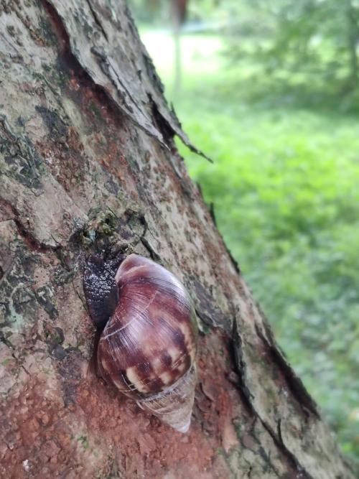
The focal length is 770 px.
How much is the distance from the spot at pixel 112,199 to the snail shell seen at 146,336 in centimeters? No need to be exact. 6 centimeters
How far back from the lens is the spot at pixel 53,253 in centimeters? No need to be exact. 30 centimeters
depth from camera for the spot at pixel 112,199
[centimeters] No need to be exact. 32 centimeters
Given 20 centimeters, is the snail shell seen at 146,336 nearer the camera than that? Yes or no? no
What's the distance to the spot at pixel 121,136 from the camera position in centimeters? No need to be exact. 33 centimeters
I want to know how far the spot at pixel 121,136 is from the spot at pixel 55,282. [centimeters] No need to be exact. 8 centimeters
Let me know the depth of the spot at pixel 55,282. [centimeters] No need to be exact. 30 centimeters
